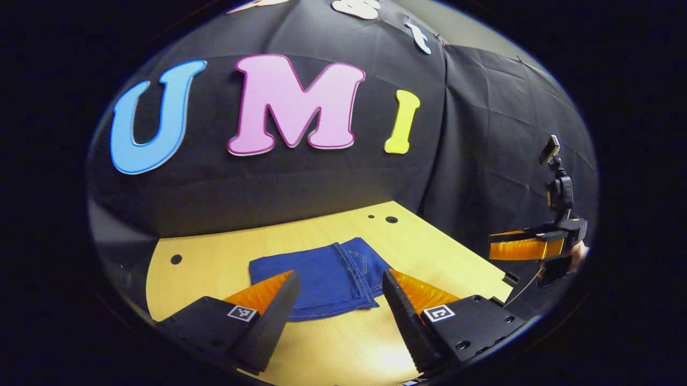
<question>the depth at the spot at pixel (377, 294) (inches)?</question>
<answer>12.0 in.</answer>
<question>Please tell me the depth of the spot at pixel (394, 192) as seen from the camera. In inches, please.</question>
<answer>25.4 in.</answer>
<question>Determine whether the spot at pixel (382, 267) or the spot at pixel (326, 234) is closer to the camera.</question>
<answer>The spot at pixel (382, 267).</answer>
<question>Compute the norm of the vector from the spot at pixel (234, 275) to the spot at pixel (318, 291). In inches, please.</question>
<answer>8.3 in.</answer>
<question>depth from camera for the spot at pixel (426, 199)
In inches, please.</question>
<answer>31.3 in.</answer>
